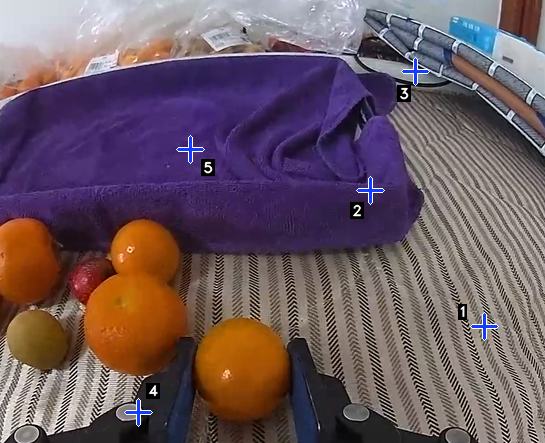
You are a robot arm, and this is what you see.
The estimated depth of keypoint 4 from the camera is 68 mm.
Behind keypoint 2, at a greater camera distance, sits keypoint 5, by 82 mm.
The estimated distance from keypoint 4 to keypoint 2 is 121 mm.
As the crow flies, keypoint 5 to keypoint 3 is 251 mm.
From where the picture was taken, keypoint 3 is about 315 mm away.
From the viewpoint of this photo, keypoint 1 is 131 mm away.
